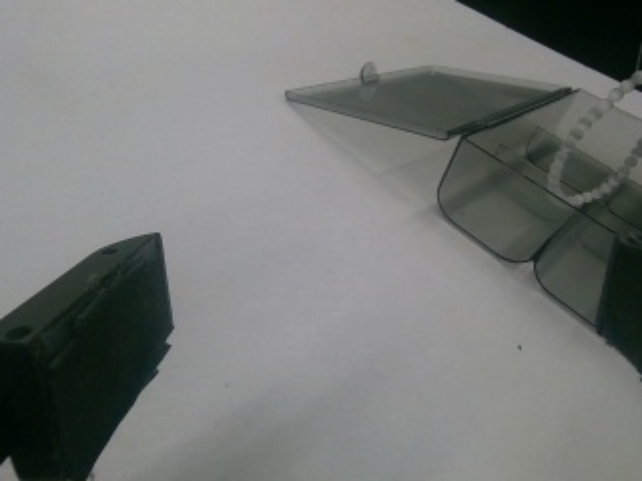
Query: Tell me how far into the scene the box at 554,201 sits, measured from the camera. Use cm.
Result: 18.8
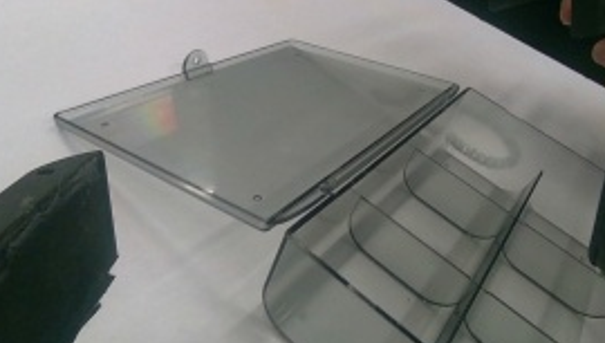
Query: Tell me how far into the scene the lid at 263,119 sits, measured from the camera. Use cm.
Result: 27.4
